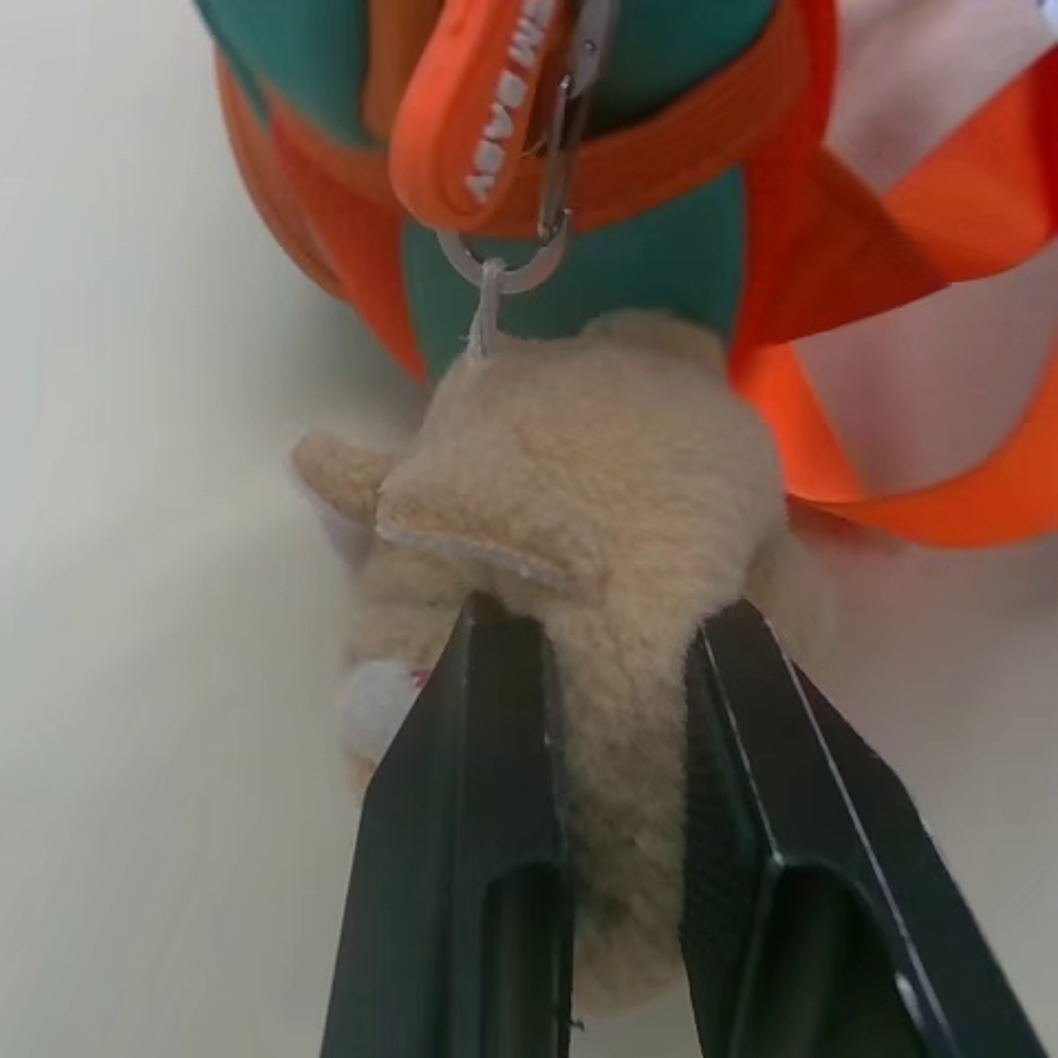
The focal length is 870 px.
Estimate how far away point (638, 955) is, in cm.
7.5
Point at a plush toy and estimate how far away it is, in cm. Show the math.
Pixel: (583, 505)
Opposite edges: (520, 340), (645, 998)
Apparent size = √((645 - 520)² + (998 - 340)²) = 670 px
True size ≈ 6.8 cm
Depth = focal length × true size / apparent size = 870 × 6.8 / 670 = 8.8 cm
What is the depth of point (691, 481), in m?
0.086
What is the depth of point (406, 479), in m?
0.089
